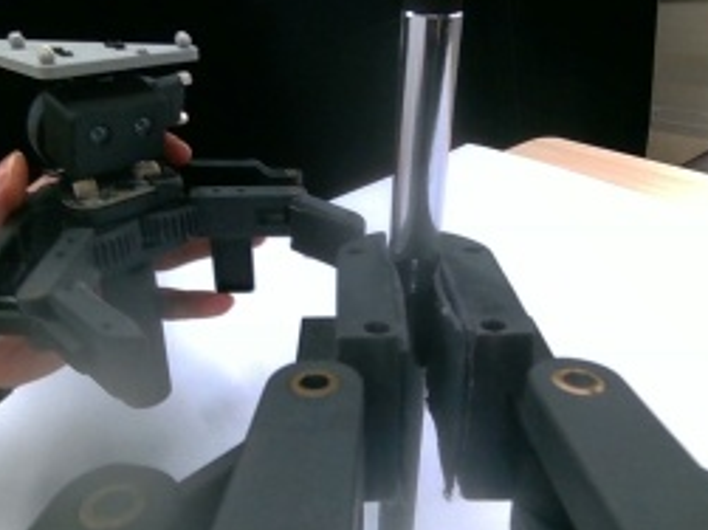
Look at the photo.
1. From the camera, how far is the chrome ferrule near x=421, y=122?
8.8 cm
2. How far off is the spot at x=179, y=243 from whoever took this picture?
25.4 cm
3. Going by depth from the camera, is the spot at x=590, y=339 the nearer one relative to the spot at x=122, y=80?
nope
